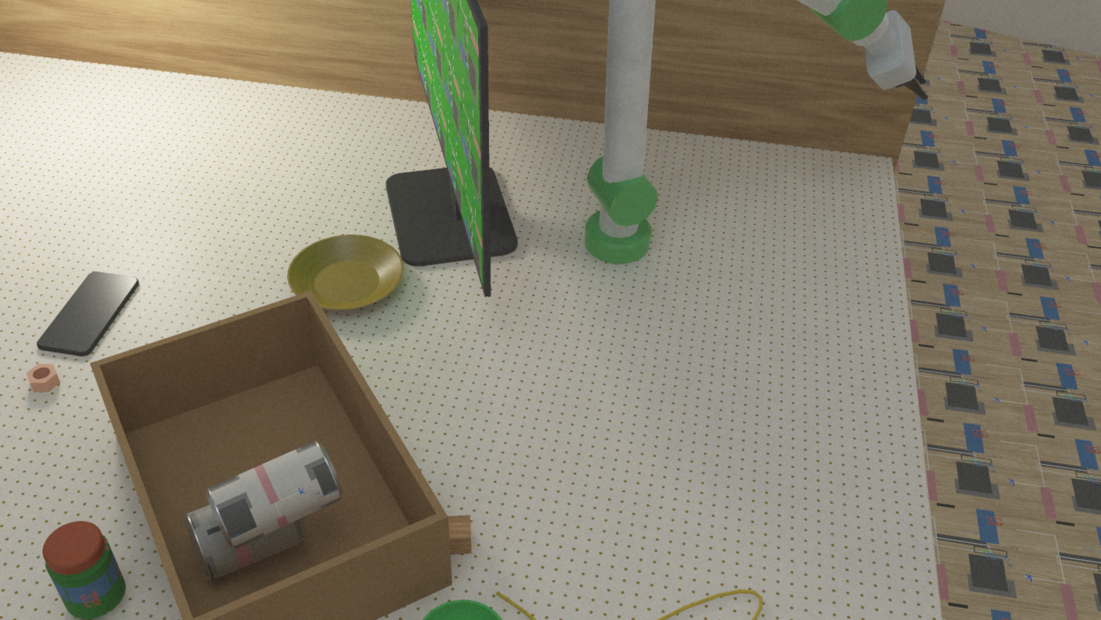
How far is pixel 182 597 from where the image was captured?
991 millimetres

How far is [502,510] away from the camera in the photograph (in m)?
1.221

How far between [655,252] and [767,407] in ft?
1.058

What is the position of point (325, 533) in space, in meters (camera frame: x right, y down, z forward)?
(-0.248, 0.246, 1.187)

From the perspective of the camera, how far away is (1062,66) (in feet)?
12.396

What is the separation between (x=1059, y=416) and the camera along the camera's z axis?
2.558m

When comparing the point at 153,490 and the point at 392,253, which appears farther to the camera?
the point at 392,253

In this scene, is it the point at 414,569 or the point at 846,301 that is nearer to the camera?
the point at 414,569

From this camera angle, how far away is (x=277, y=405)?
1323mm

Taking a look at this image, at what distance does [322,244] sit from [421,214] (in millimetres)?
157

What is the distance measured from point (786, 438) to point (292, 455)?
0.591 m

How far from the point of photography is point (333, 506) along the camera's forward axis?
1214 millimetres

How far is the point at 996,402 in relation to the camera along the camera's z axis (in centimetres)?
258.6

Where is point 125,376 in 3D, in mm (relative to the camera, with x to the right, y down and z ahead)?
(-485, 76, 1231)

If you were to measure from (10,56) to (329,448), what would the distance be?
112.7 centimetres

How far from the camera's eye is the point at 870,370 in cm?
140.0

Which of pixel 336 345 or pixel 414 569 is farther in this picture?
pixel 336 345
